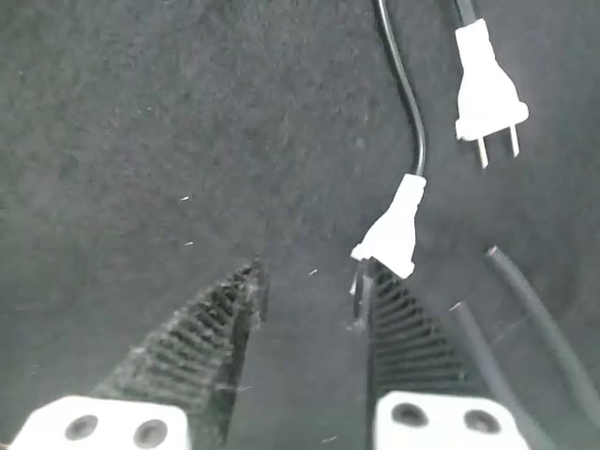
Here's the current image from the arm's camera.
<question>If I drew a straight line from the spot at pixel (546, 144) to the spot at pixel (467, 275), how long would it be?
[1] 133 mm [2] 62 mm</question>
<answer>2</answer>
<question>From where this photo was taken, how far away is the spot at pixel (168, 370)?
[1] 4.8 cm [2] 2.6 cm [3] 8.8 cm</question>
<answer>3</answer>
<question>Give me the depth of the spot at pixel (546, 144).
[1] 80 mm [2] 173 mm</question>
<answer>2</answer>
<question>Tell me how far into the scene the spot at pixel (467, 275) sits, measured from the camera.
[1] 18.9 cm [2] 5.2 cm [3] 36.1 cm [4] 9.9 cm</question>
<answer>1</answer>
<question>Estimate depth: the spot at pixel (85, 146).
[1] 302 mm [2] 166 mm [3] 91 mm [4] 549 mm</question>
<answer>2</answer>
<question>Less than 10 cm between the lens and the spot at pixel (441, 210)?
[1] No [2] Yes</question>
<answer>1</answer>
